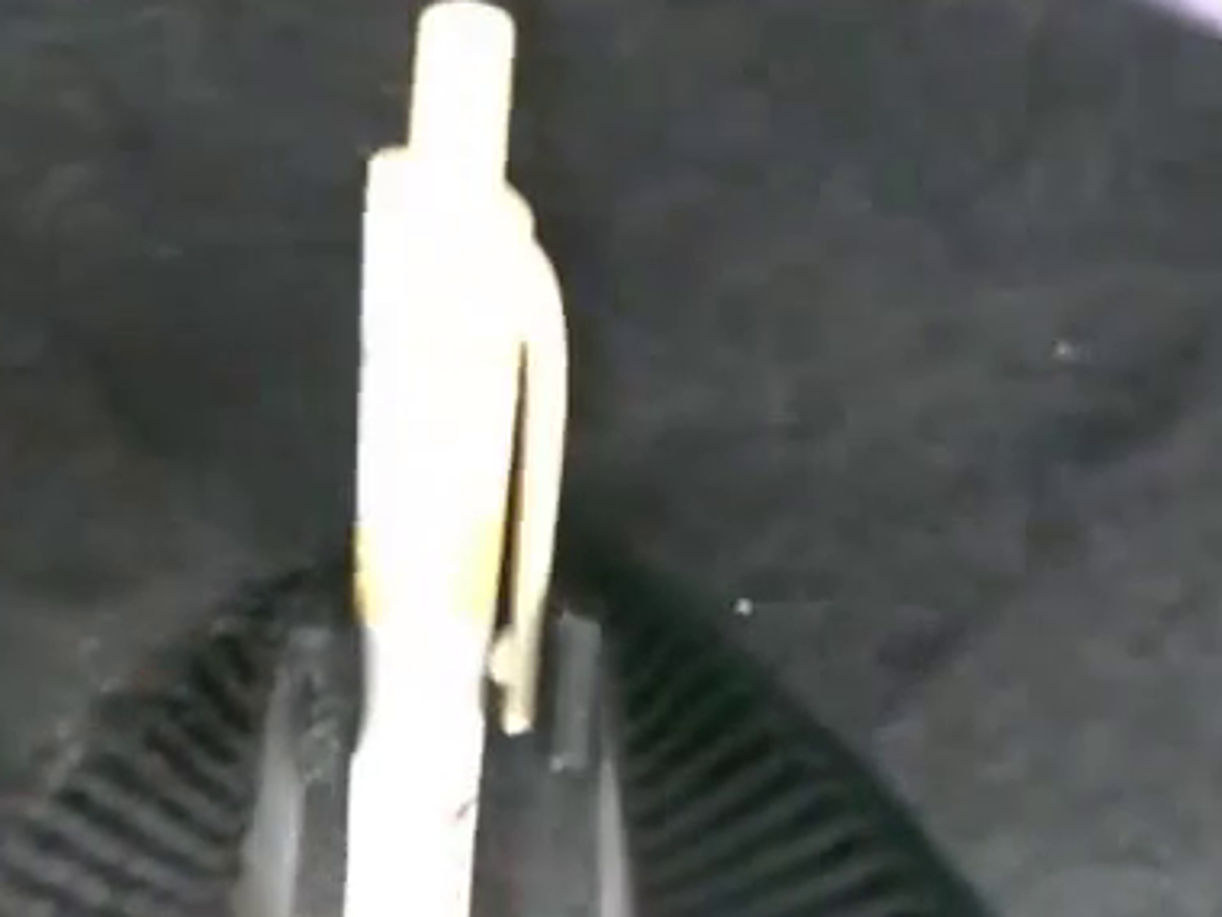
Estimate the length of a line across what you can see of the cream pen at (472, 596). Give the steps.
True span ≈ 1.5 cm
Edge pixels: (355, 593), (544, 599)
Apparent span = √((544 − 355)² + (599 − 593)²) = 189 px
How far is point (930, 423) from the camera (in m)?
0.11
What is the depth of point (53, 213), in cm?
10.3
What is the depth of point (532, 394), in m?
0.11
